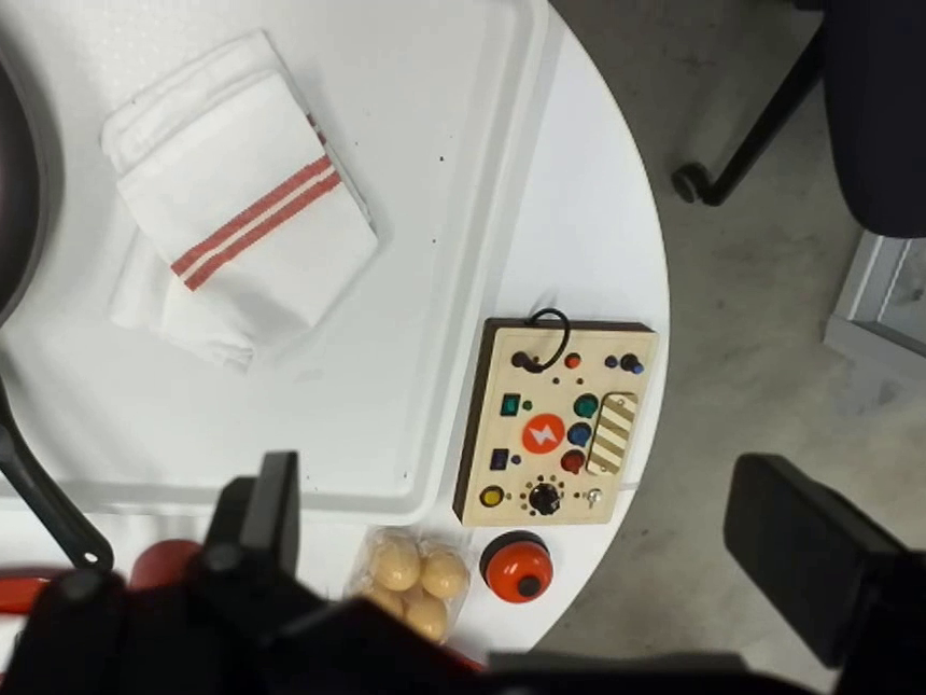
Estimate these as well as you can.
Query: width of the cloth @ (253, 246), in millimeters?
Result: Roughly 174 mm
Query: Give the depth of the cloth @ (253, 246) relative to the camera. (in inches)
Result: Roughly 22.8 in
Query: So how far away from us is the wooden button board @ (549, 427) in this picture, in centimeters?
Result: Roughly 69.8 cm
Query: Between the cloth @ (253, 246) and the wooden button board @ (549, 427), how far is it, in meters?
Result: Roughly 0.306 m
